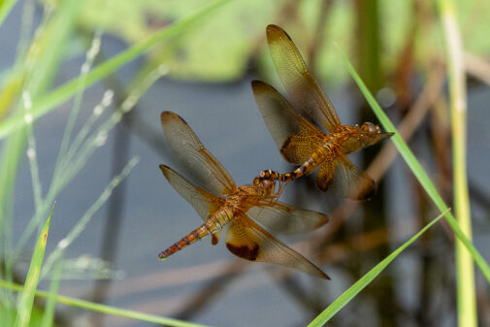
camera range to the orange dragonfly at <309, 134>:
25.4 centimetres.
